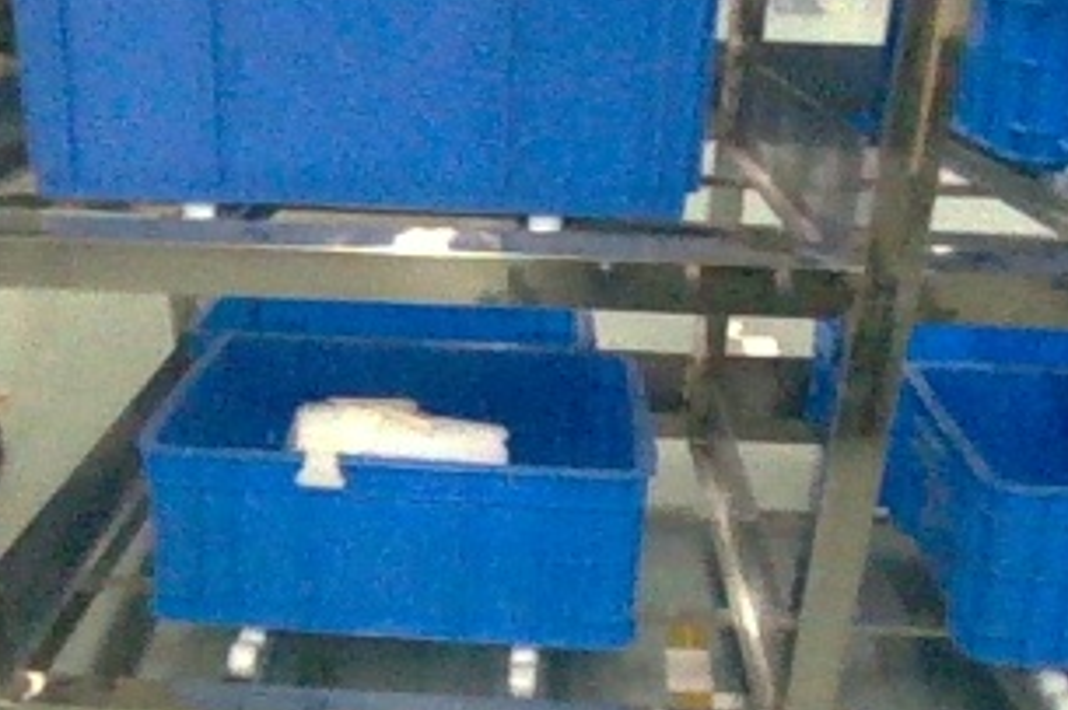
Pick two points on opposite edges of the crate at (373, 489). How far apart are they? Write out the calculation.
True size ≈ 40.1 cm
Opposite edges: (150, 478), (643, 503)
Size in pixels = √((643 - 150)² + (503 - 478)²) = 494 px
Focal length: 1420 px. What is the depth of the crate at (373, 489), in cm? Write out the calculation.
Distance from the camera = focal length × true size / size in pixels = 1420 × 40.1 / 494 = 115.3 cm
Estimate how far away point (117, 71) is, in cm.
92.7
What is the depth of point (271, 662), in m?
1.207
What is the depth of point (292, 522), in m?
1.167
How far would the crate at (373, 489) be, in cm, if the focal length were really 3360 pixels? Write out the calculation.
Distance from the camera = focal length × true size / size in pixels = 3360 × 40.1 / 494 = 272.7 cm
